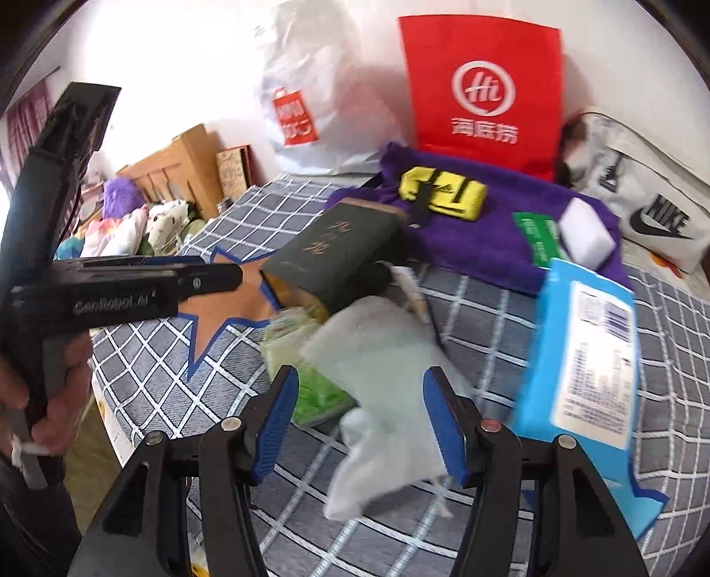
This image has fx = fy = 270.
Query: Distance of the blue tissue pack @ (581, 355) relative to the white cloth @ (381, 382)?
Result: about 129 mm
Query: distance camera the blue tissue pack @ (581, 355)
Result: about 127 mm
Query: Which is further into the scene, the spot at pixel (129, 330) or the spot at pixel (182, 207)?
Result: the spot at pixel (182, 207)
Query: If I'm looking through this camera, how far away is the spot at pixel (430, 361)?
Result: about 178 mm
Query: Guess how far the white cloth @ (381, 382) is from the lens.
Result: about 153 mm
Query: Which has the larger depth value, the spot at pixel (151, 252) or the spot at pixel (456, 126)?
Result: the spot at pixel (151, 252)
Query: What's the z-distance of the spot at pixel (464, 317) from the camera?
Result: about 228 mm
